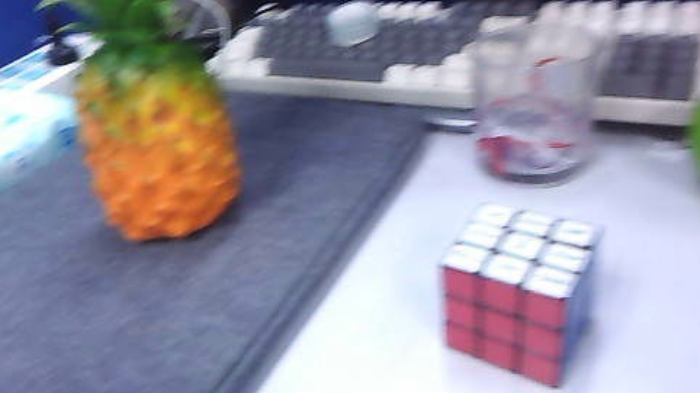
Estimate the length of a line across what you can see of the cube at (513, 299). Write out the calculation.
Actual span ≈ 7.8 cm
Edge pixels: (499, 366), (532, 211)
Span in pixels = sqrt((532 - 499)^2 + (366 - 211)^2) = 158 px
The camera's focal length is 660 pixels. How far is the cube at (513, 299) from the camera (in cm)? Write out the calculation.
Distance from the camera = focal length * actual span / span in pixels = 660 * 7.8 / 158 = 32.6 cm
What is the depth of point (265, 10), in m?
0.717
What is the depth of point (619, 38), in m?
0.509
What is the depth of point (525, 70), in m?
0.411
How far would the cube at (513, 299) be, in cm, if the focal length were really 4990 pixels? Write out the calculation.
Distance from the camera = focal length * actual span / span in pixels = 4990 * 7.8 / 158 = 246.3 cm
